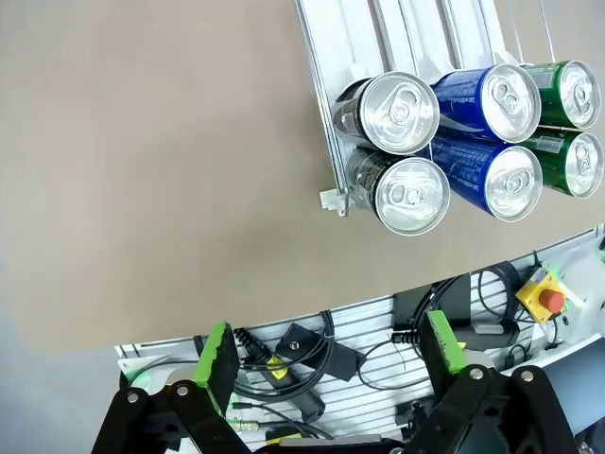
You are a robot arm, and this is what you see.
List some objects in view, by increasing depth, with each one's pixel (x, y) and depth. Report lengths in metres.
1. green soda can: [570, 96]; 0.175 m
2. blue soda can: [501, 102]; 0.178 m
3. green soda can: [571, 163]; 0.190 m
4. blue soda can: [505, 181]; 0.194 m
5. white metal rack: [348, 42]; 0.282 m

